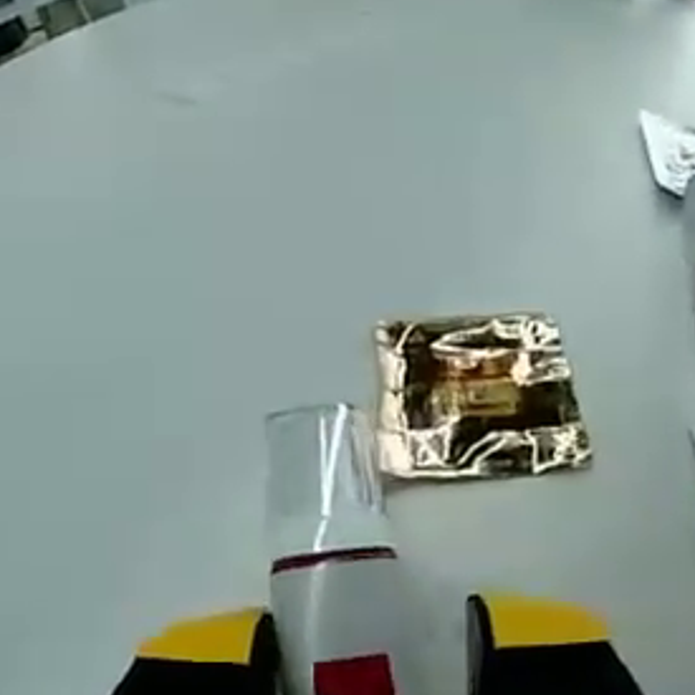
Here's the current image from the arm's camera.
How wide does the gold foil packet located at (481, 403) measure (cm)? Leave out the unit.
6

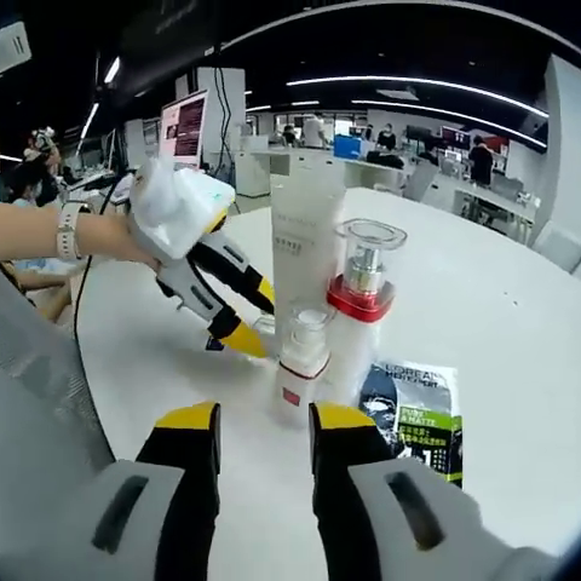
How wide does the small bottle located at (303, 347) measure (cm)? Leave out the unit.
3

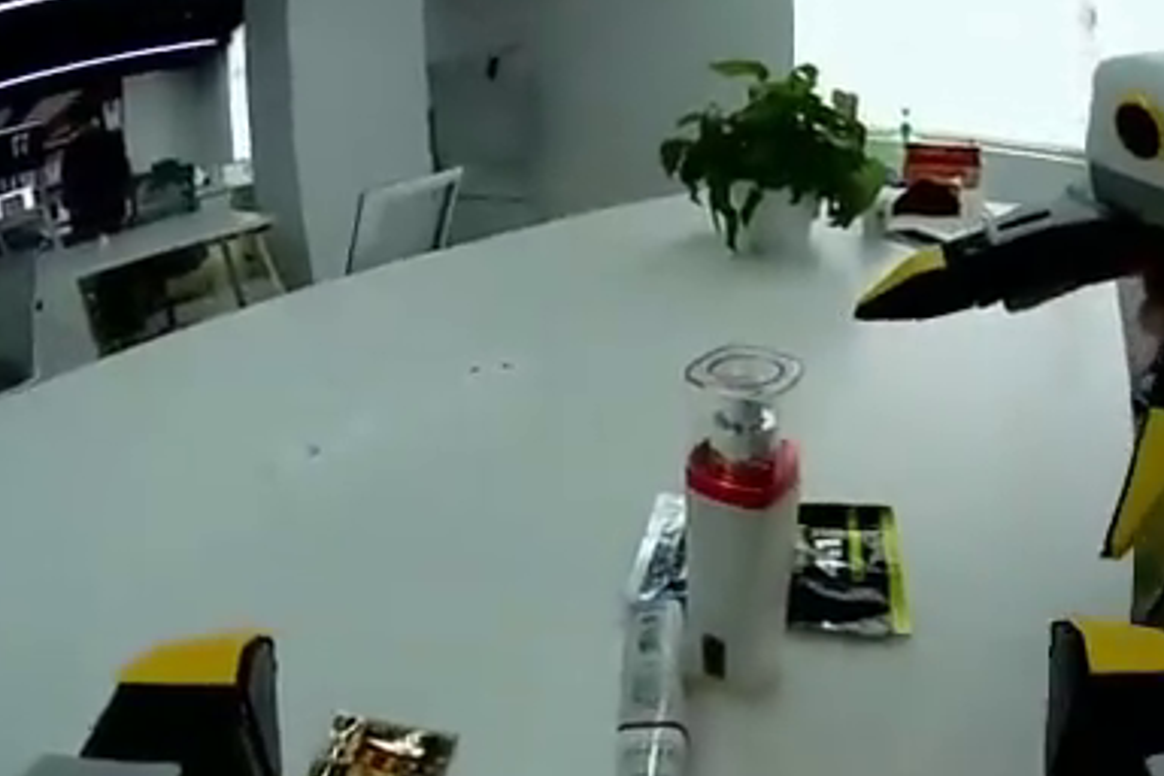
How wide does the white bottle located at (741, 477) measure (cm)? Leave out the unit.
4

